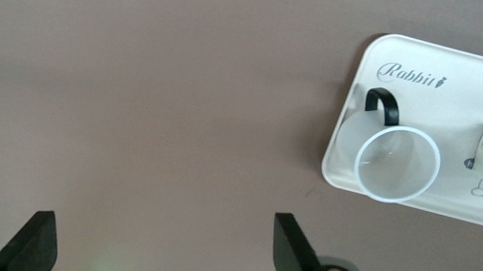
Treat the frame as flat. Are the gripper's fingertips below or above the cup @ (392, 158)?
The gripper's fingertips appear below the cup @ (392, 158) in the frame.
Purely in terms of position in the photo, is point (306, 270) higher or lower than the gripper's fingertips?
In the photo, point (306, 270) appears lower than the gripper's fingertips.
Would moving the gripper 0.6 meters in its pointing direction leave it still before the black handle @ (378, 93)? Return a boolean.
False
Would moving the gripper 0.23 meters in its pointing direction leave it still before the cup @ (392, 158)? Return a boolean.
True
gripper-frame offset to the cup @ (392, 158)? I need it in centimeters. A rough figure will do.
In the end effector's own frame, reaching the cup @ (392, 158) takes a move of 29 centimeters right, 5 centimeters down and 33 centimeters forward.
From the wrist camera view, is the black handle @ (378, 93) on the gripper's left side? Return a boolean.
False
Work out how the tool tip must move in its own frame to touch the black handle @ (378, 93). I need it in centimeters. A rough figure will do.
The gripper should go 24 centimeters right, 4 centimeters up and 28 centimeters forward.
